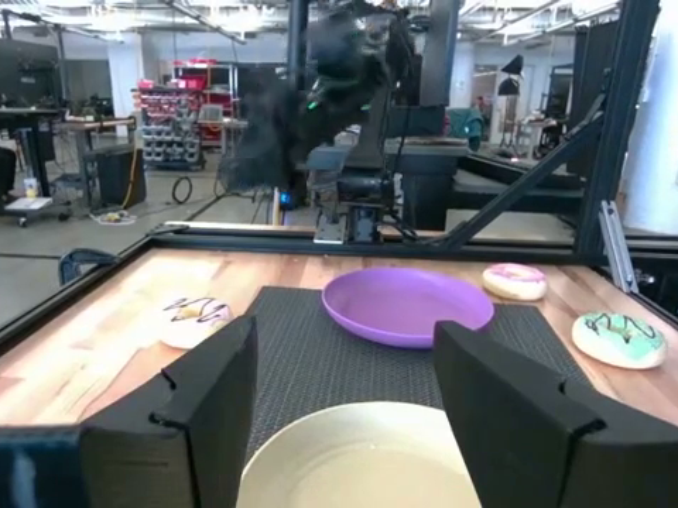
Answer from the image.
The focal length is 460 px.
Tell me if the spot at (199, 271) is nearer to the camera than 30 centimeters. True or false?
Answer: false
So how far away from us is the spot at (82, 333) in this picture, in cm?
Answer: roughly 47.6 centimeters
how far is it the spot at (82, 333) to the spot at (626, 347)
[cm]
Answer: roughly 55.8 centimeters
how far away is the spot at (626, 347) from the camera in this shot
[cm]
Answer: roughly 46.0 centimeters
